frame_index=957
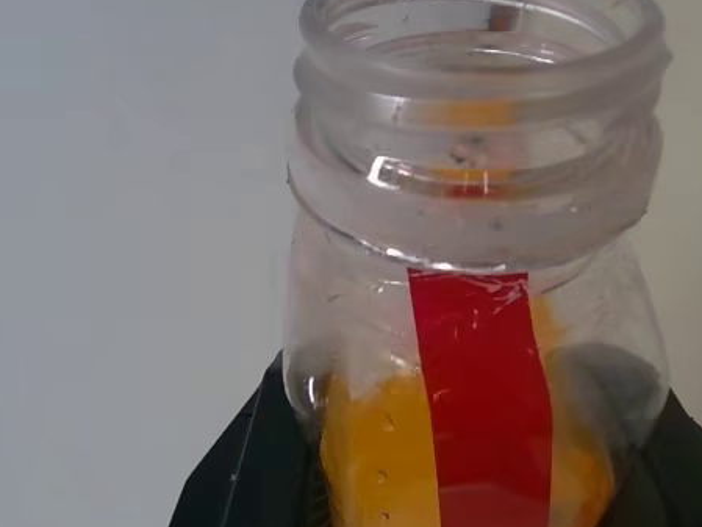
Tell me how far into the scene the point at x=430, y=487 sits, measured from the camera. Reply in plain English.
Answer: Close to 0.060 m.
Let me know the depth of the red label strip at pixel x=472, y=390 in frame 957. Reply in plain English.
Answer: It's 0.061 m away.
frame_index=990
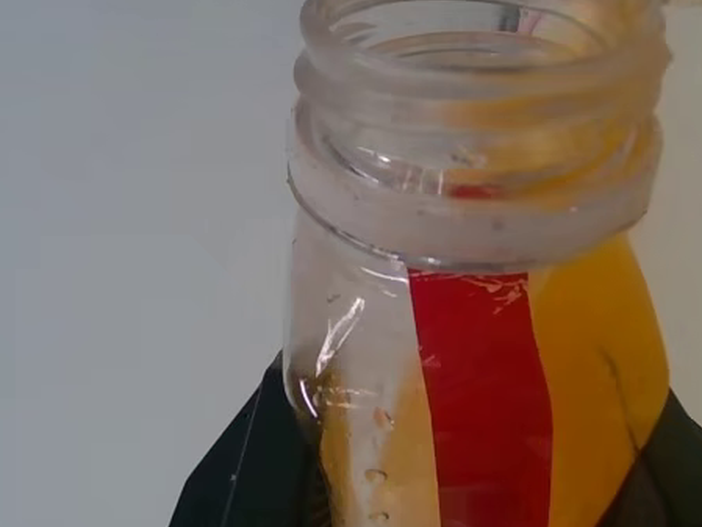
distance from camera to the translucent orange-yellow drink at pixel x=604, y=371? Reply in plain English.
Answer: About 0.062 m from the camera.
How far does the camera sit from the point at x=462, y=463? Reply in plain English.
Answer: It's 0.059 m away.
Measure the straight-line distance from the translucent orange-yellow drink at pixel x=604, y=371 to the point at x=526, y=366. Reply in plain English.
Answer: That's roughly 0.009 m.
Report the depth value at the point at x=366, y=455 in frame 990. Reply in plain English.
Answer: That's 0.063 m.
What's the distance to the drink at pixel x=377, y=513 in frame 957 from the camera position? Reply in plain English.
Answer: It's about 0.064 m away.
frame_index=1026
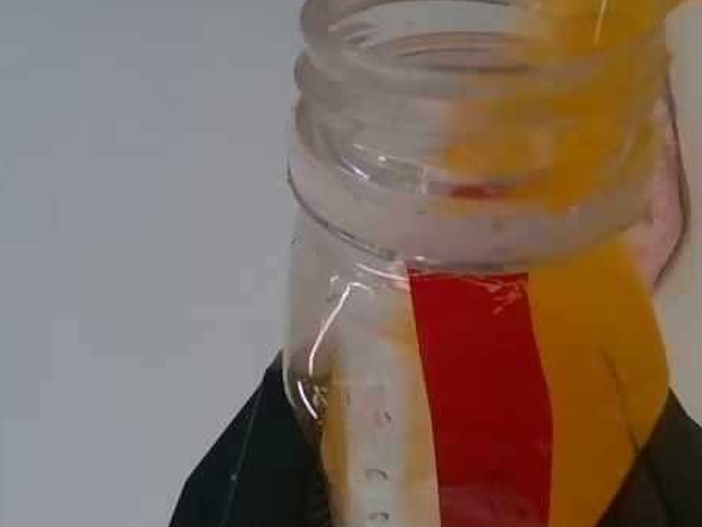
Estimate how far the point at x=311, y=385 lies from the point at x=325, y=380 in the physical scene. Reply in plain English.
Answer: About 0.002 m apart.
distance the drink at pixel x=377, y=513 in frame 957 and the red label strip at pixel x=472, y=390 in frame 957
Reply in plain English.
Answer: Around 0.017 m.
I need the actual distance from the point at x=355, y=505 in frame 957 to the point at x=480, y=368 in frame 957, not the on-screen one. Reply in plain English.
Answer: The distance is about 0.020 m.
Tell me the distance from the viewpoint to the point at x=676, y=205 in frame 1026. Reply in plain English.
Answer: That's 0.388 m.
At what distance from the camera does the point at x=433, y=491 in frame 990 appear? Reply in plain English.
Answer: The depth is 0.060 m.
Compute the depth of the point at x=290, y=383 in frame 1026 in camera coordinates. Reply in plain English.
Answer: It's 0.074 m away.
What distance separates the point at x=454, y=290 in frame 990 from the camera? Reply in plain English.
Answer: It's about 0.064 m away.
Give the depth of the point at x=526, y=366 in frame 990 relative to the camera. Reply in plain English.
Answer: The depth is 0.060 m.
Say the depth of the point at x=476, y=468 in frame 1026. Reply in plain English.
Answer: Approximately 0.063 m.
